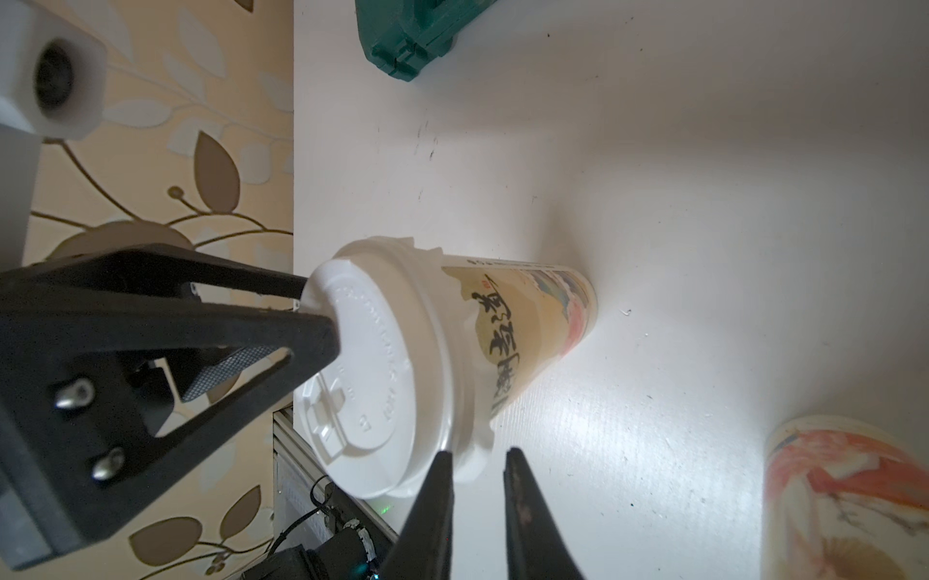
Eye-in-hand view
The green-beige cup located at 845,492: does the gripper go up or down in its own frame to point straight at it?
down
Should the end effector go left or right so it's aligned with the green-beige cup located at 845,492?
right
